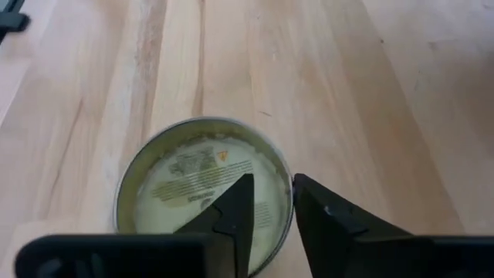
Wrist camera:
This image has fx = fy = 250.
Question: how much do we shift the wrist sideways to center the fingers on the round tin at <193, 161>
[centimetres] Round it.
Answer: Estimate: 4 cm to the left.

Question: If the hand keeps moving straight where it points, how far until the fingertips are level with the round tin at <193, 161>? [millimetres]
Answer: About 21 mm.

